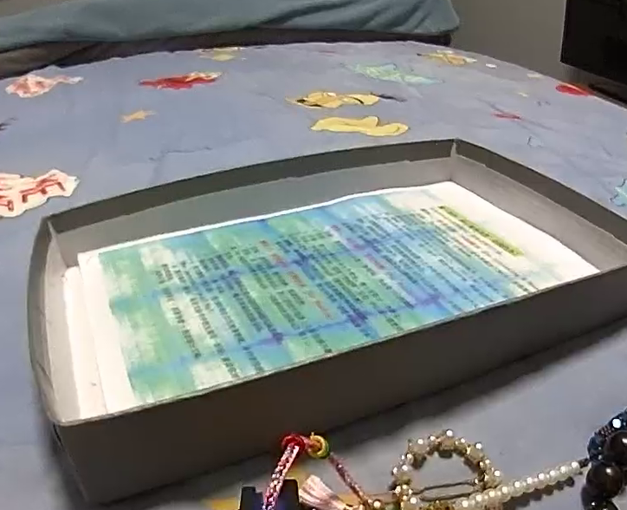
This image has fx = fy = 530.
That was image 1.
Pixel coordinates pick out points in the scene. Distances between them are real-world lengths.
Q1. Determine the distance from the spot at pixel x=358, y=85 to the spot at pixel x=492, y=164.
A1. 17.0 inches

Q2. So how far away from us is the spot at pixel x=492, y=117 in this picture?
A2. 24.8 inches

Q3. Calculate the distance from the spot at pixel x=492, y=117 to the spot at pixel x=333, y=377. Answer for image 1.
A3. 21.9 inches

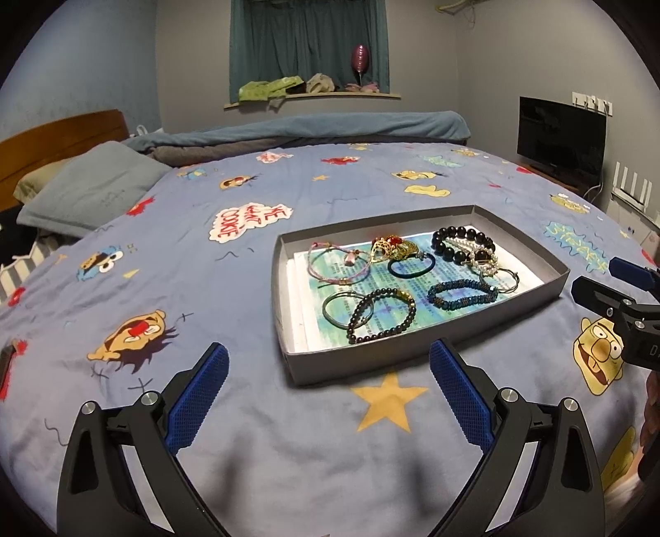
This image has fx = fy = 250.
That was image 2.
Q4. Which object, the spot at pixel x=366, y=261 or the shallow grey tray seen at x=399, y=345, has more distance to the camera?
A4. the spot at pixel x=366, y=261

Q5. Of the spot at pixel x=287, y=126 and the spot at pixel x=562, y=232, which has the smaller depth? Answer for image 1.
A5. the spot at pixel x=562, y=232

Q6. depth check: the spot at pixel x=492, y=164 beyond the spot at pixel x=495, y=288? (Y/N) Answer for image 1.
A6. Y

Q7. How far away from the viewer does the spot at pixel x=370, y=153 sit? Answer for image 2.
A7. 33.9 inches

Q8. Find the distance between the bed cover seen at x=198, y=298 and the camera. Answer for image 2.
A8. 10.3 inches

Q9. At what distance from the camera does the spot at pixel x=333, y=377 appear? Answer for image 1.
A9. 6.5 inches

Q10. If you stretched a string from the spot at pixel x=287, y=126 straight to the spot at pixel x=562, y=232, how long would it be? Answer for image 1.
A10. 12.5 inches

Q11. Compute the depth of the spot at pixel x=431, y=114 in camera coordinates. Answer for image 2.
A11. 43.2 inches

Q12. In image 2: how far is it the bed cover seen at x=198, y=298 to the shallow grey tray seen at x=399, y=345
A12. 8.7 inches

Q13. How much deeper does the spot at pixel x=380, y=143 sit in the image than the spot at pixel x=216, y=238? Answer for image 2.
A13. 27.6 inches

